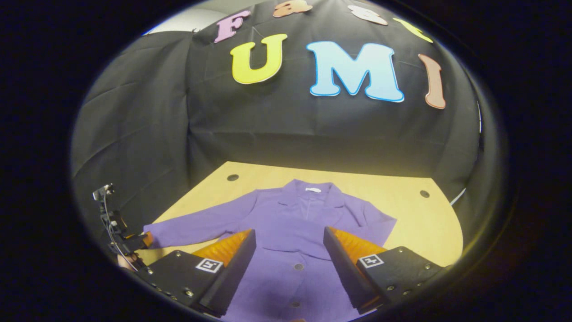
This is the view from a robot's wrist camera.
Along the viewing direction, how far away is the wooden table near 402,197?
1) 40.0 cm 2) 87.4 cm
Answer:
1
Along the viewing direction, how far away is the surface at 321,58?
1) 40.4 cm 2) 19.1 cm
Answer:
1
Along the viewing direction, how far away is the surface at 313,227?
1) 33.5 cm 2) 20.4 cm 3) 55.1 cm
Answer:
1
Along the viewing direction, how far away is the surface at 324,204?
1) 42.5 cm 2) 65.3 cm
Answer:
1
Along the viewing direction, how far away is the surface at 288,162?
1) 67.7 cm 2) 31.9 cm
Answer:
1
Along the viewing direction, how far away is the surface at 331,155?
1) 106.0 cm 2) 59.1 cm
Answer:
2
